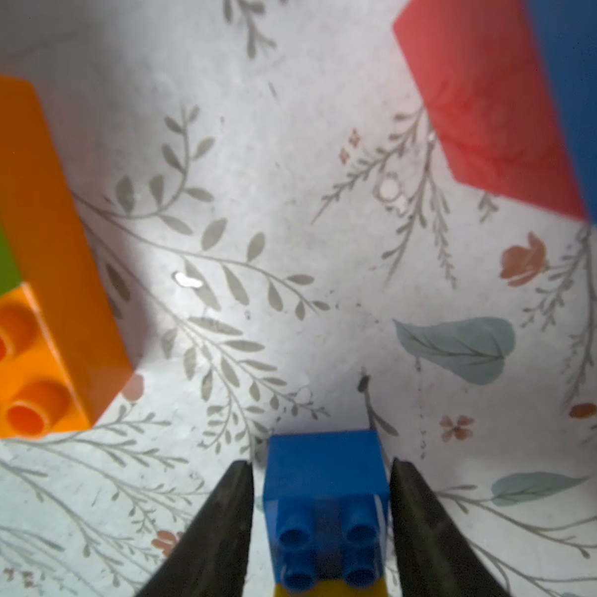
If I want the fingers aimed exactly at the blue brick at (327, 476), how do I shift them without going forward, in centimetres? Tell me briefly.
Just 0.1 cm right and 1.2 cm up.
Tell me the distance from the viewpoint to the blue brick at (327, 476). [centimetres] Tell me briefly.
Approximately 8.3 cm.
